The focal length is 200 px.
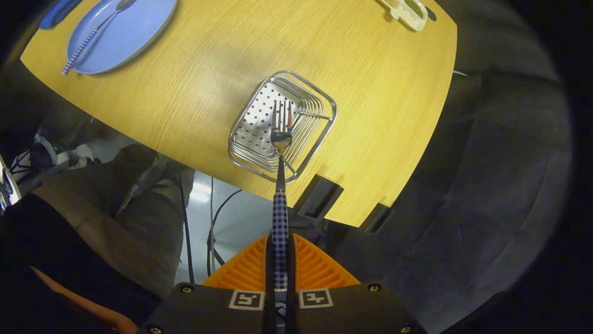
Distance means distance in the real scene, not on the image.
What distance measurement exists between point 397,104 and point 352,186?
0.195 meters

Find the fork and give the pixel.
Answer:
(281,175)

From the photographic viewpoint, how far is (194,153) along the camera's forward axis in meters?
0.255

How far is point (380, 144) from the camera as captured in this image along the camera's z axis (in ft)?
1.119

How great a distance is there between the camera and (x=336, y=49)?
0.826 ft

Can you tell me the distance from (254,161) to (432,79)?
1.382 feet

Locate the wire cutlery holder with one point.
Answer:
[314,135]

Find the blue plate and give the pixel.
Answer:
[149, 16]

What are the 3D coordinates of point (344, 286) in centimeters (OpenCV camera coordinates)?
(2.5, 6.8, 8.1)

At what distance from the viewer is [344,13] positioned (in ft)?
0.739

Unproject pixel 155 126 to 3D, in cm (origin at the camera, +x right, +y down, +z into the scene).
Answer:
(-19.3, -6.3, 22.1)

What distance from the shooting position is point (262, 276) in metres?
0.090

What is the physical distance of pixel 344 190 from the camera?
0.356 m

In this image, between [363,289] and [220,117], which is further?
[220,117]

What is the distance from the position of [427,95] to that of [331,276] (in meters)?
0.434

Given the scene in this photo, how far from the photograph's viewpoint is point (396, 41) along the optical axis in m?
0.271

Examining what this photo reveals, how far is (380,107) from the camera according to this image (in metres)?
0.313

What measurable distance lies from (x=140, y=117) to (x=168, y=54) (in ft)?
0.359

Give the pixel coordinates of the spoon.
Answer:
[97, 31]

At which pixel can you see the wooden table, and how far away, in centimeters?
[265, 22], 20.6 centimeters

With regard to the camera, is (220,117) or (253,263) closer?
(253,263)

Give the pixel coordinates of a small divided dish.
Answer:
[400, 2]

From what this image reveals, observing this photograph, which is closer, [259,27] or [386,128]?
[259,27]
